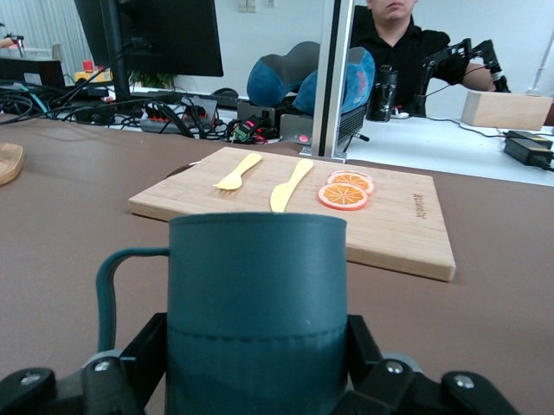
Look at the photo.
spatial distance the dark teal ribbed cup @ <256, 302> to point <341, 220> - 4.6 cm
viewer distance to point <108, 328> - 13.9 cm
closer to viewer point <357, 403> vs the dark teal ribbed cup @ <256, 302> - point <357, 403>
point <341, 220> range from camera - 13.0 cm
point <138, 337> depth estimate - 13.0 cm
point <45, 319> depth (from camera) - 22.5 cm
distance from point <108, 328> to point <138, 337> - 1.8 cm
